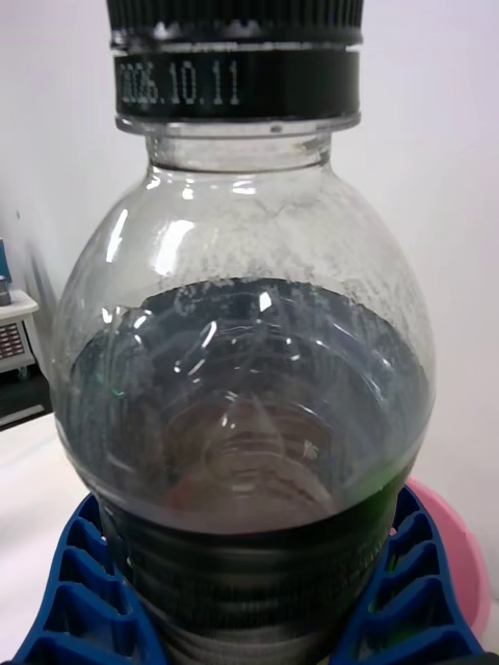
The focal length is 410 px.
distance from the spot at pixel (16, 458) to the spot at pixel (441, 277) in centimetres? Number only.

77.5

distance from the spot at pixel (388, 216) to the spot at pixel (38, 383) in centimetres? Number only.

313.7

distance from the spot at pixel (446, 353) to the spot at pixel (46, 142) in centimetres? Number only.

126.7

